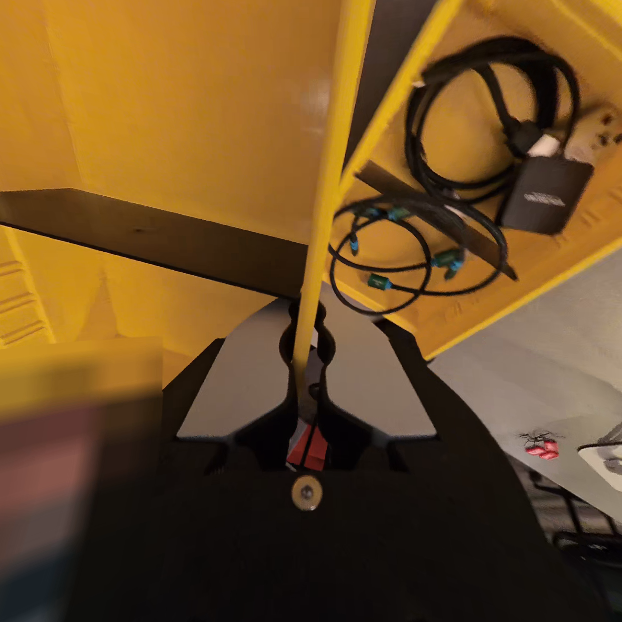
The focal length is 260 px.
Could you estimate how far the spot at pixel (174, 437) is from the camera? 2.5 inches
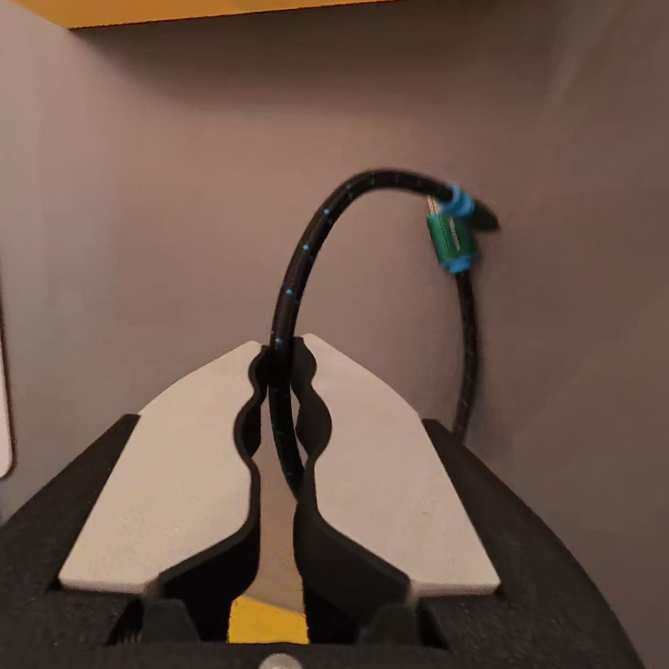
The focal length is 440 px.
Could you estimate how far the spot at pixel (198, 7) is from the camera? 9.8 inches
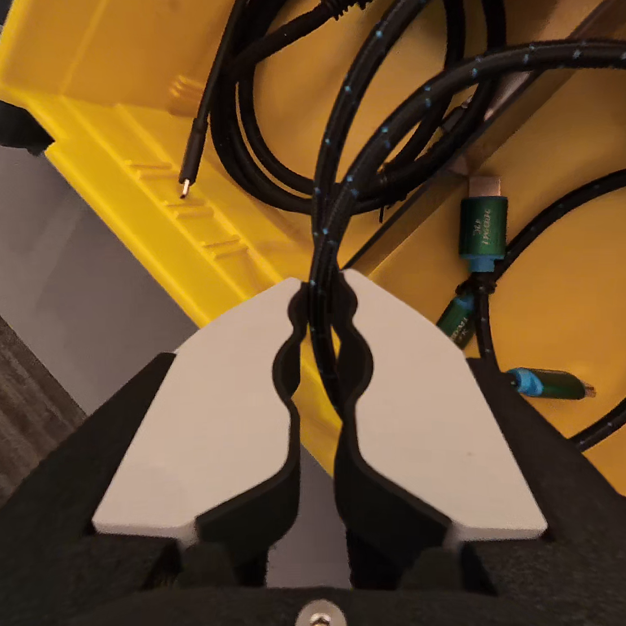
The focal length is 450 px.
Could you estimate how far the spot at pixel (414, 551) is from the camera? 2.7 inches
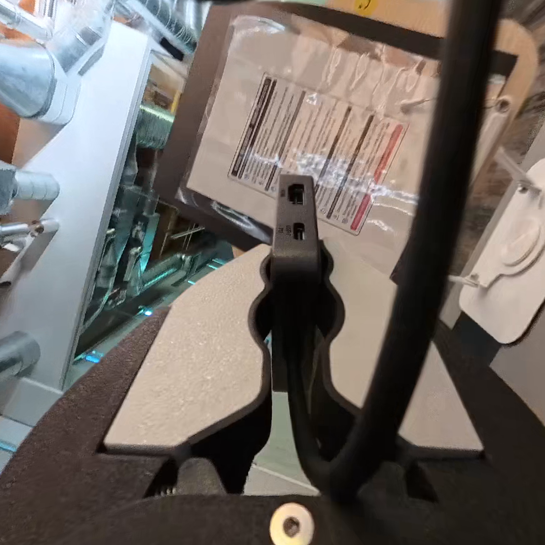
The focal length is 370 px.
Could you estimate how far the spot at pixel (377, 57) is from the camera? 14.6 inches
